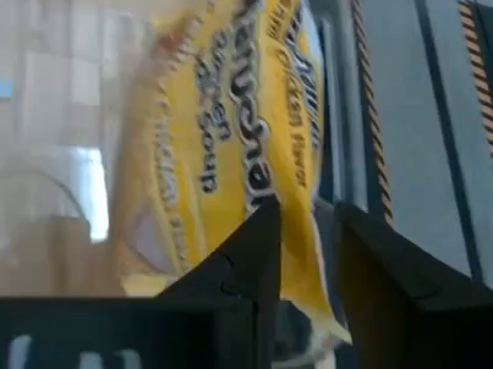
The gripper's remaining advance to be level with the yellow packet @ (x=220, y=148) is 2.9 cm.
Along its own axes, the gripper should go toward the yellow packet @ (x=220, y=148) by 2.7 cm left and 1.0 cm up.
